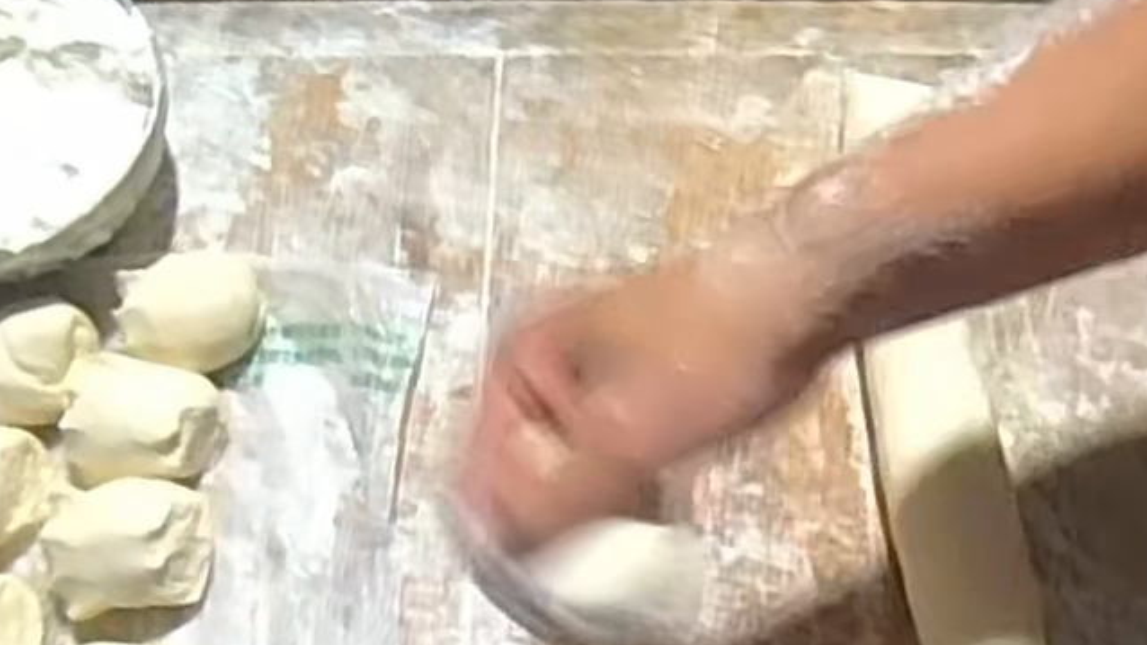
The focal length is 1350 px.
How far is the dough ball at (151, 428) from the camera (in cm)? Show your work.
Opposite edges: (58, 424), (224, 424)
Actual span ~ 6.5 cm
Span in pixels = 224 - 58 = 166 px
Depth = focal length * actual span / span in pixels = 1350 * 6.5 / 166 = 52.9 cm
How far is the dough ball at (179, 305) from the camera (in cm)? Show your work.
Opposite edges: (113, 313), (263, 313)
Actual span ~ 6.1 cm
Span in pixels = 263 - 113 = 150 px
Depth = focal length * actual span / span in pixels = 1350 * 6.1 / 150 = 54.9 cm
